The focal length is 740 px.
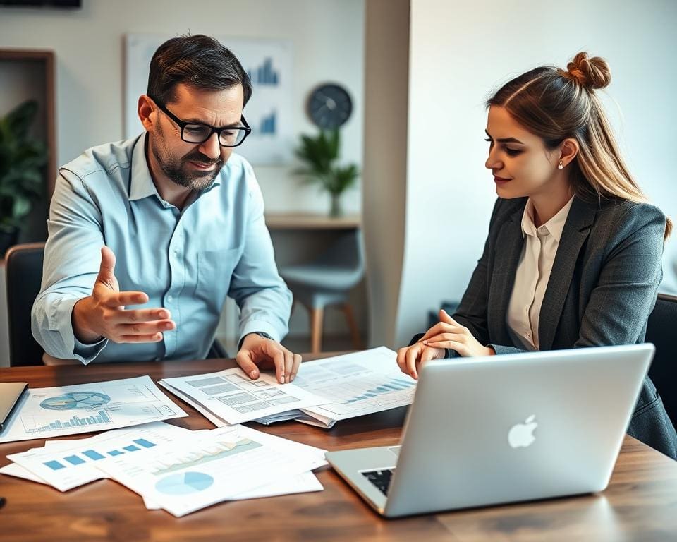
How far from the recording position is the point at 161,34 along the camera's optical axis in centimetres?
490

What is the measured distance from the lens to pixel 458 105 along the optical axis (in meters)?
2.76

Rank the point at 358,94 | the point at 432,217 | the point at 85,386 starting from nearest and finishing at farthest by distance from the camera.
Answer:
the point at 85,386 < the point at 432,217 < the point at 358,94

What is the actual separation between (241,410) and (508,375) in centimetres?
57

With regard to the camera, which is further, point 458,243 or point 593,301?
point 458,243

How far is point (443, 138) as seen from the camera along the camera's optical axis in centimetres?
278

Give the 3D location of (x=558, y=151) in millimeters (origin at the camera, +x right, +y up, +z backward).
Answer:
(482, 261, -1626)

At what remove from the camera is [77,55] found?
483 centimetres

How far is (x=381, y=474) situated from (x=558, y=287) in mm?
722

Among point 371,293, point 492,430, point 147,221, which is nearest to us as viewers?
point 492,430

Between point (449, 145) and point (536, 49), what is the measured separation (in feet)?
1.53

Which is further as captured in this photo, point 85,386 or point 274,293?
point 274,293

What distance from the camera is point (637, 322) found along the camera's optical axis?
1.46m

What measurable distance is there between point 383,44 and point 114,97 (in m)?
2.42

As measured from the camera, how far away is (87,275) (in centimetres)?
164

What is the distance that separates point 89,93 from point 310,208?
65.0 inches

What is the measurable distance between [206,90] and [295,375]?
67 cm

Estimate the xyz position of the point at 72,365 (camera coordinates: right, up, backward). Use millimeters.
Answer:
(-559, -199, -1562)

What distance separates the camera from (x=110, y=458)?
109 cm

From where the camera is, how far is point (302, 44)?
5.10 metres

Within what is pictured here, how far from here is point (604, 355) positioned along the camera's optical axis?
3.02 ft

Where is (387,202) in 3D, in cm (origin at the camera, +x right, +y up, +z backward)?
(20, 28, -309)

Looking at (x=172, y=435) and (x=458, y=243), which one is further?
(x=458, y=243)
